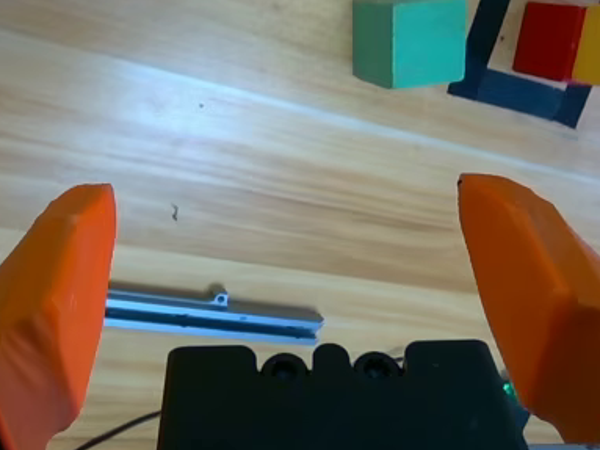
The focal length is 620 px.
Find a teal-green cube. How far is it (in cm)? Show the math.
Position in the image: (406, 38)
Edges: (353, 43), (464, 43)
Apparent size = 464 - 353 = 111 px
True size ≈ 5.4 cm
Depth = focal length * true size / apparent size = 620 * 5.4 / 111 = 30.2 cm
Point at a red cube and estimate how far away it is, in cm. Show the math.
Position in the image: (553, 25)
Edges: (540, 75), (557, 4)
Apparent size = sqrt((557 - 540)^2 + (75 - 4)^2) = 73 px
True size ≈ 3.8 cm
Depth = focal length * true size / apparent size = 620 * 3.8 / 73 = 32.3 cm
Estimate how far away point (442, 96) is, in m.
0.349
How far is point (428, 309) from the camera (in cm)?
39.1
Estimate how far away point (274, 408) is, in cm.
7.3
